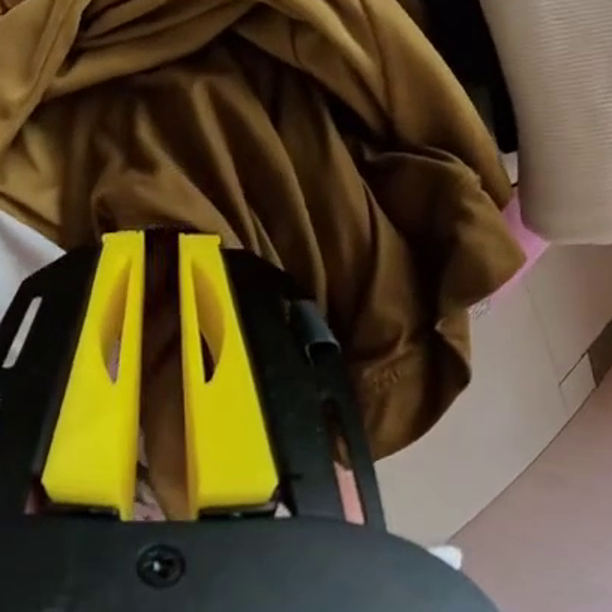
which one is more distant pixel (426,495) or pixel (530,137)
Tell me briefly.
Ranking pixel (426,495) and pixel (530,137) by depth, the farther comes out as pixel (426,495).
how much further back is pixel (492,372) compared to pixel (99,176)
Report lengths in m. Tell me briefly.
Along the optical axis, pixel (492,372) is offset behind pixel (99,176) by 0.884 m.
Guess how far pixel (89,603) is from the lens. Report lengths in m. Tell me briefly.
Looking through the camera, pixel (89,603) is about 0.041 m away.
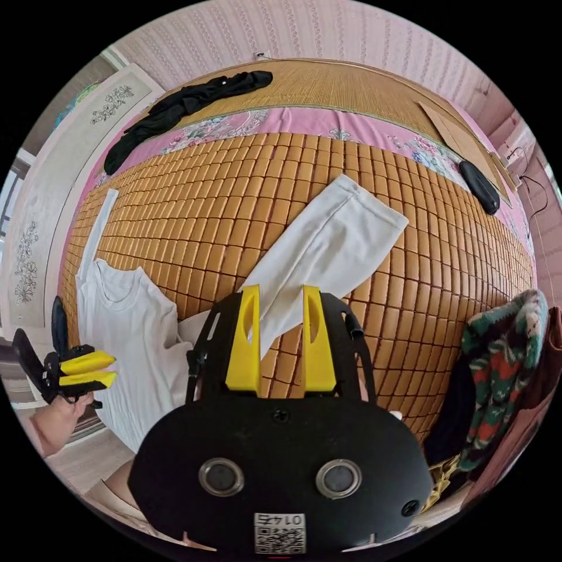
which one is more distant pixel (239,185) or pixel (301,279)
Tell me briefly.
Ranking pixel (239,185) and pixel (301,279) by depth, the farther comes out as pixel (239,185).
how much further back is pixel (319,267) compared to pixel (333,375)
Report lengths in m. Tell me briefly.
Along the optical axis, pixel (319,267) is offset behind pixel (333,375) by 0.137 m.
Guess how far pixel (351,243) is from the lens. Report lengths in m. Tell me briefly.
Looking through the camera, pixel (351,243) is about 0.196 m away.
